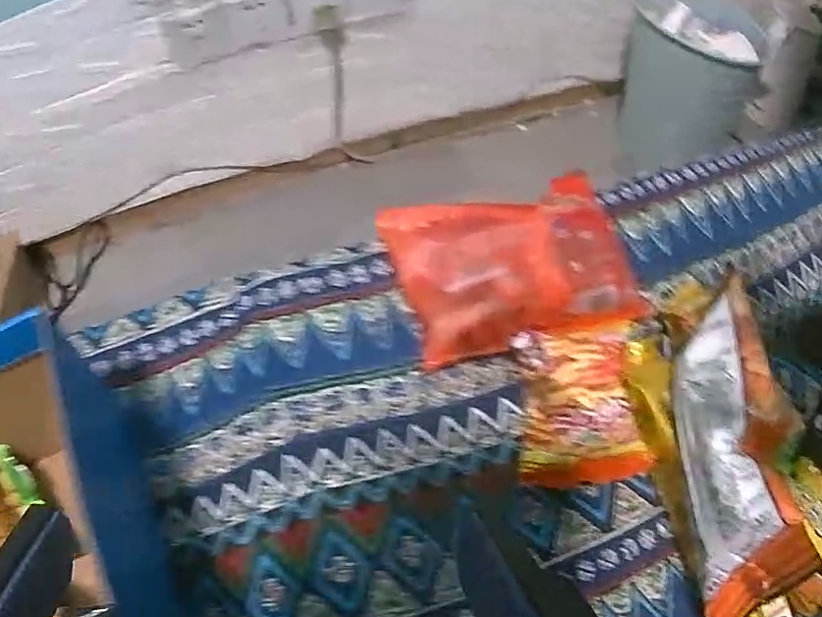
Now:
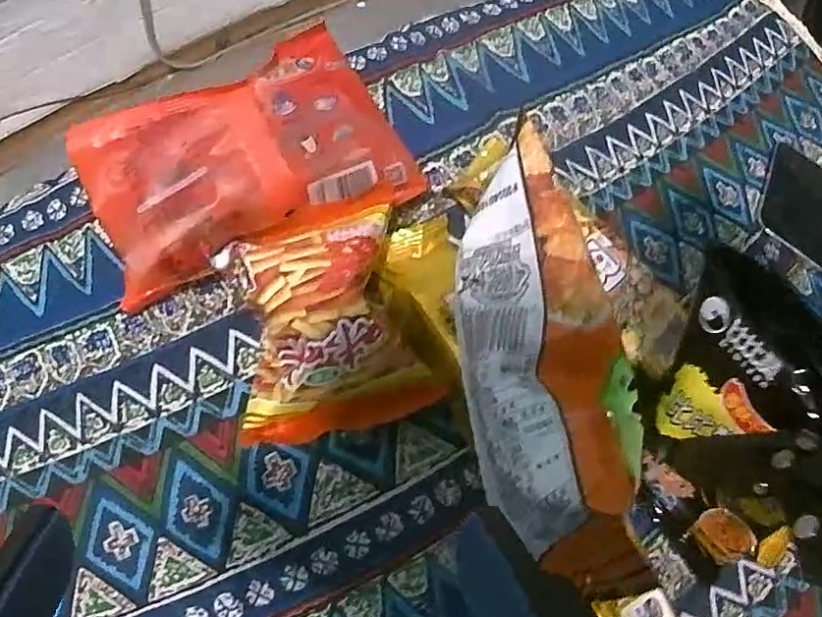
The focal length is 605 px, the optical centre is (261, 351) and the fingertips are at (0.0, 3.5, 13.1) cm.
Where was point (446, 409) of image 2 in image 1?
[649, 477]
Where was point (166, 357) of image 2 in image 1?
[454, 411]
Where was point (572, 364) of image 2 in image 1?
[760, 442]
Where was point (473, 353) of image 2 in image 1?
[697, 431]
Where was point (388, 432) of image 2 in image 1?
[609, 489]
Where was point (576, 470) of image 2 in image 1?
[775, 503]
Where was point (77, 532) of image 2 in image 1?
[375, 542]
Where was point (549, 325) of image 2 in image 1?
[747, 416]
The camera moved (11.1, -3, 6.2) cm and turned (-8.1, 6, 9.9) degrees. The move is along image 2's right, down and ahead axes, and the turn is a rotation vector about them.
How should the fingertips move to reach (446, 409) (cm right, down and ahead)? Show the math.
Match in image 1: (649, 477)
Lens distortion: too large to triangulate
Estimated depth ≈ 24.2 cm
Right of the camera ≈ 7.7 cm
Down from the camera ≈ 2.4 cm
Offset = (right, down, depth) − fingertips = (7.7, 2.4, 24.2) − (0.0, 3.5, 13.1) = (7.7, -1.1, 11.1) cm
Is that point where the fingertips would close? no
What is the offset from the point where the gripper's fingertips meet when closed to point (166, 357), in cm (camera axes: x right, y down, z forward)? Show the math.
Match in image 1: (454, 411)
Lens distortion: small
Without the rotation = (454, 411) rotated by (8.1, -6, -9.9) degrees = (386, 297)
Disparity in x = 386 − 166 = 220 px
Pixels from centre = 386 − 261 = 125 px
Depth = (focal length × move right − pixels from centre × move ahead) / disparity = (605 × 11.1 − 125 × 6.2) / 220 = (6715.5 − 775) / 220 = 5940.5 / 220 = 27.0 cm
Right of the camera = (x − centre x) × depth / focal length = (166 − 261) × 27.0 / 605 = -4.2 cm
Down from the camera = (y − centre y) × depth / focal length = (357 − 351) × 27.0 / 605 = 0.3 cm
Offset = (right, down, depth) − fingertips = (-4.2, 0.3, 27.0) − (0.0, 3.5, 13.1) = (-4.2, -3.2, 13.9) cm
Is that point where the fingertips would close? no
